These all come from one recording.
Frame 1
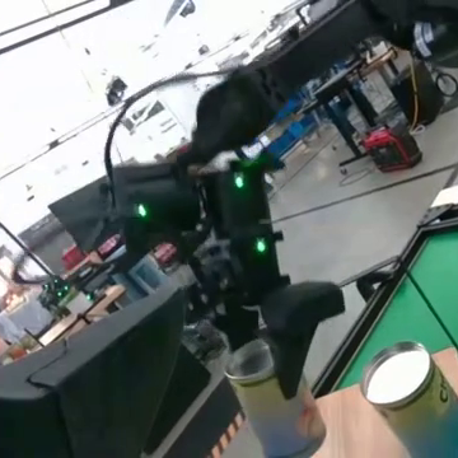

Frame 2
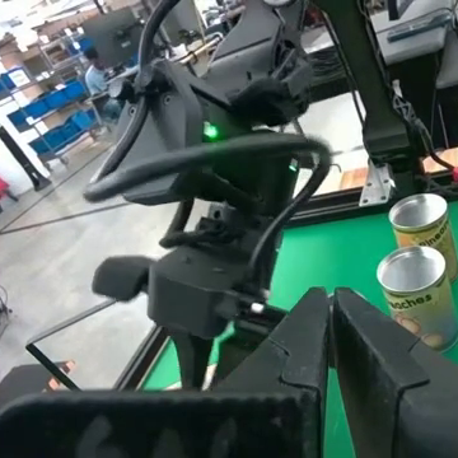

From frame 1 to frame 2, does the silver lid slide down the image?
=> No.
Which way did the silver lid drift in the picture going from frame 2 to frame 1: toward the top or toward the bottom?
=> Toward the bottom.
